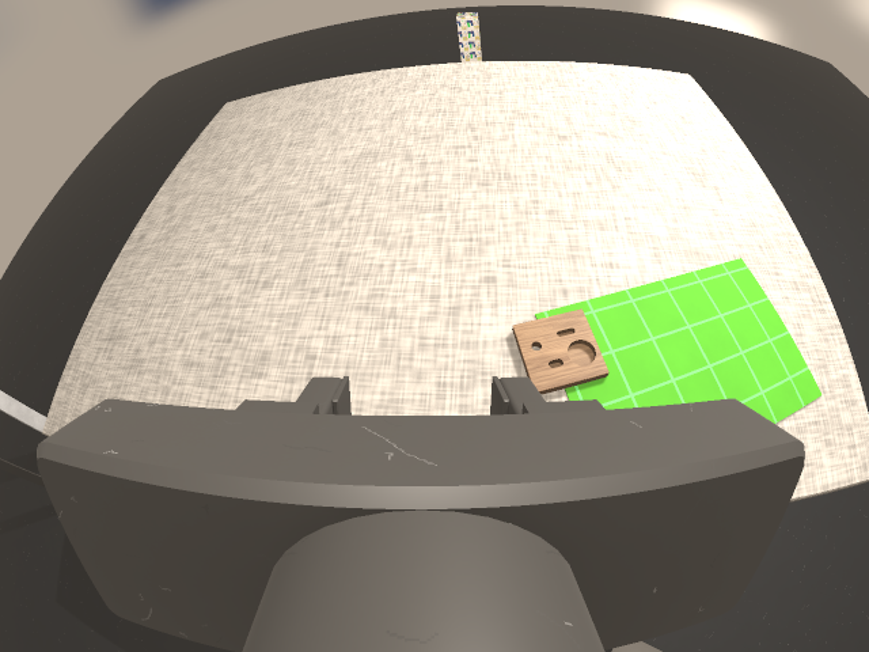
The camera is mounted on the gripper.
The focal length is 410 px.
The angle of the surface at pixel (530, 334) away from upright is 89 degrees.
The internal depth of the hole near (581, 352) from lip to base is 0.9 cm.
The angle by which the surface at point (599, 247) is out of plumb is 90 degrees.
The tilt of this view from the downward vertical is 32 degrees.
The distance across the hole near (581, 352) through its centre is 3.3 cm.
